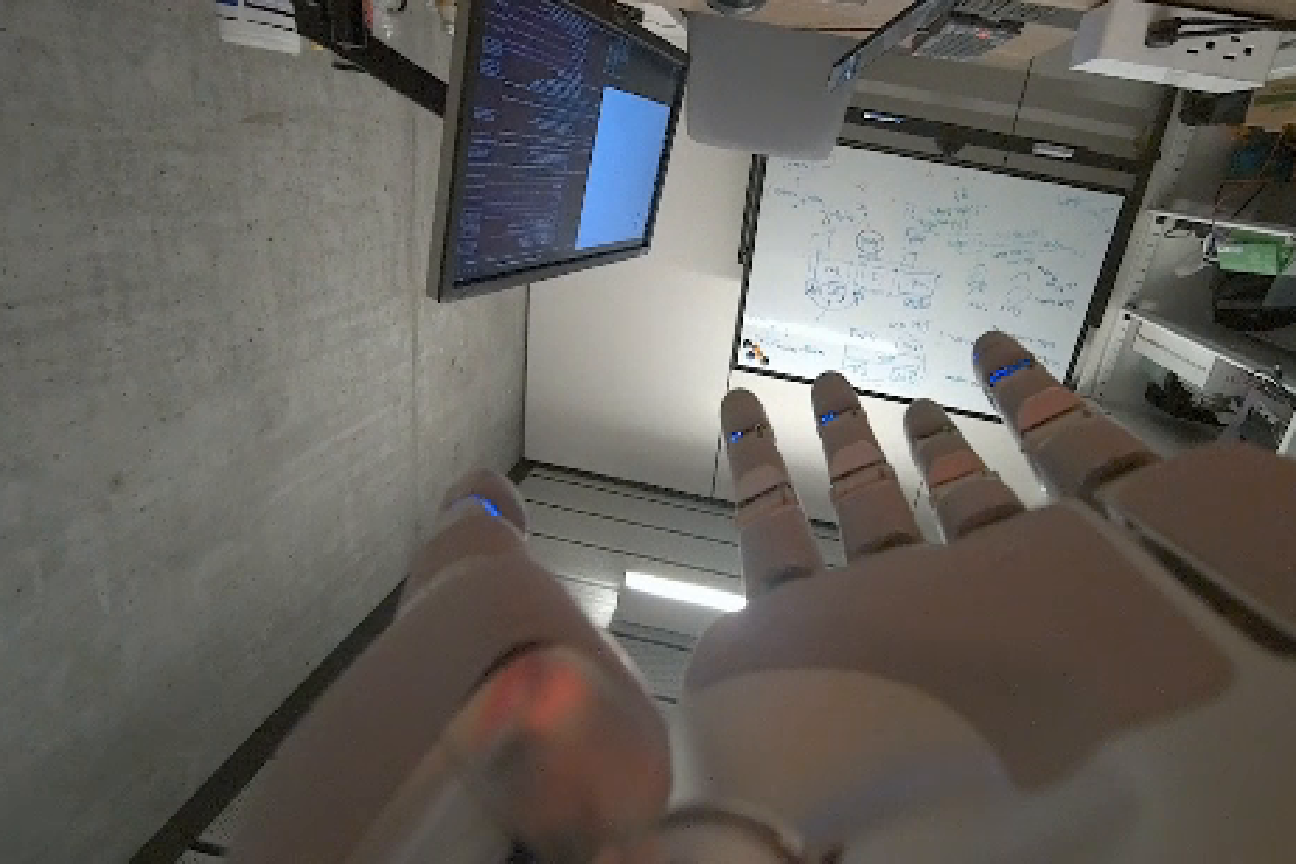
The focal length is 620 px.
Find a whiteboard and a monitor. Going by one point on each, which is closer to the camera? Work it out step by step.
Whiteboard: pixel (932, 279), depth ≈ 212.3 cm
Monitor: pixel (542, 122), depth ≈ 84.5 cm
Compare the depths: 84.5 < 212.3
Closer: monitor
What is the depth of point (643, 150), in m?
1.165
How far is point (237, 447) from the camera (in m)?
1.314
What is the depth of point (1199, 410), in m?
2.015
